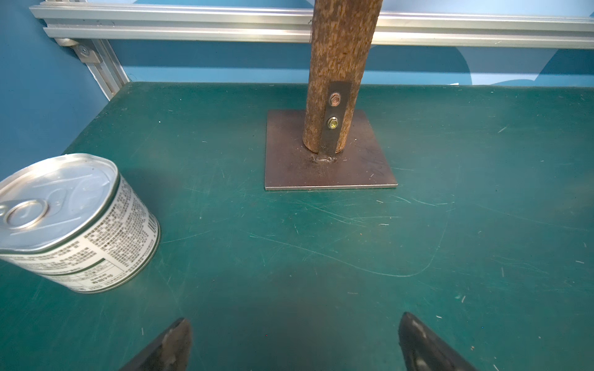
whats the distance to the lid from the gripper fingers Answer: 17.6 cm.
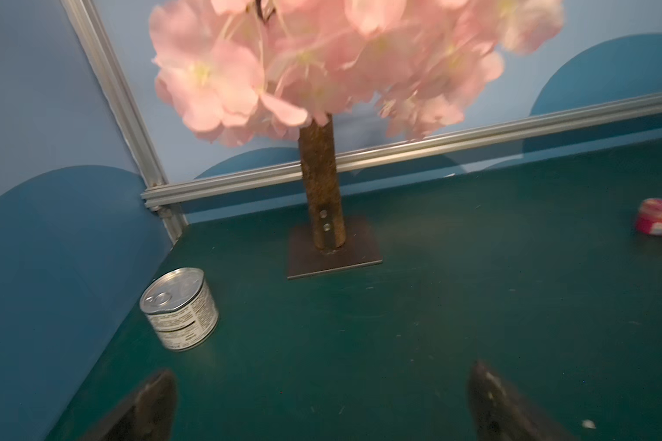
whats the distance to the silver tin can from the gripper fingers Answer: 28.0 cm.
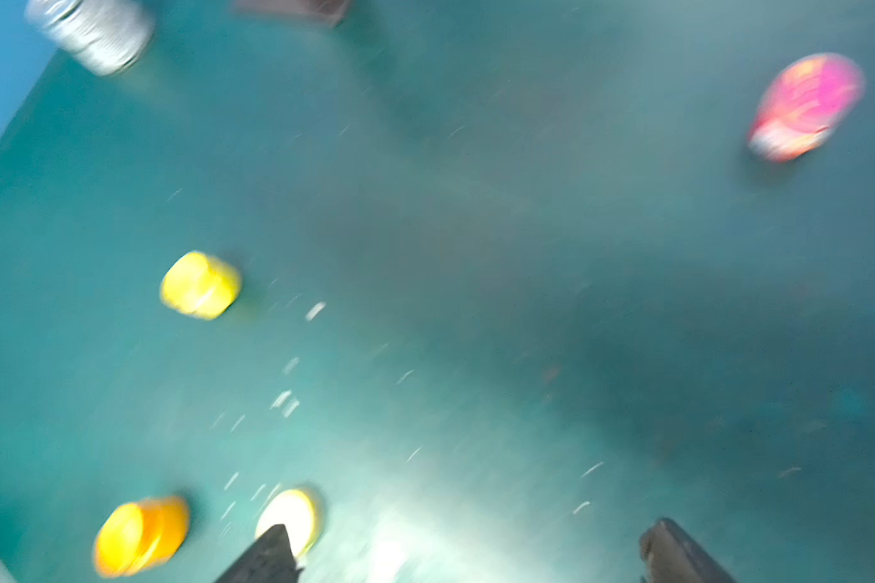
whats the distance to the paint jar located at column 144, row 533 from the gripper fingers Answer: 26.6 cm.
